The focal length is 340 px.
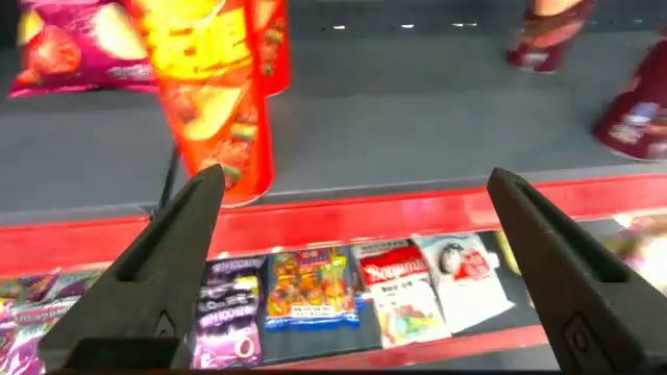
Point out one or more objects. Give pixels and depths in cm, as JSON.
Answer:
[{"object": "red can", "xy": [224, 94], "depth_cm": 18.5}]

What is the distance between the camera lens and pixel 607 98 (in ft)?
1.251

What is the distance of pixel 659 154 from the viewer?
0.298 meters

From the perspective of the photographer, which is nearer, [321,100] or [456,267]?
[321,100]

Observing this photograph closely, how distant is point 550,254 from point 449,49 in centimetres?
42.8

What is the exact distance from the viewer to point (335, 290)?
23.97 inches

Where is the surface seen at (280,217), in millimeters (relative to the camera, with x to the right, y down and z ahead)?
(-38, 19, 258)

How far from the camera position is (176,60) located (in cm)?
16.7

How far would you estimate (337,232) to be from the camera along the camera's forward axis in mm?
272

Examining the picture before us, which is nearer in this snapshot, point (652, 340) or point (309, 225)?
point (652, 340)

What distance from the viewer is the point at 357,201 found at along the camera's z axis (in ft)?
0.883

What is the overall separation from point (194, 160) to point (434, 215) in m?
0.186

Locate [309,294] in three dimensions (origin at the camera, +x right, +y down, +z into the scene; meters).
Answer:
(-0.039, 0.180, 0.601)

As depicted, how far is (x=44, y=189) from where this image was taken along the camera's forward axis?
0.872 ft

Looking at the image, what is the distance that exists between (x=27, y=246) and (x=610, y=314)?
323 millimetres

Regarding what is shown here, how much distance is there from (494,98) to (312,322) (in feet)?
1.429

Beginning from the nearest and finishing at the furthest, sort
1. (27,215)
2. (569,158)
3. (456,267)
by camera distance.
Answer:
(27,215)
(569,158)
(456,267)

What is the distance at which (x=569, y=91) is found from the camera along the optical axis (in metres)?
0.391
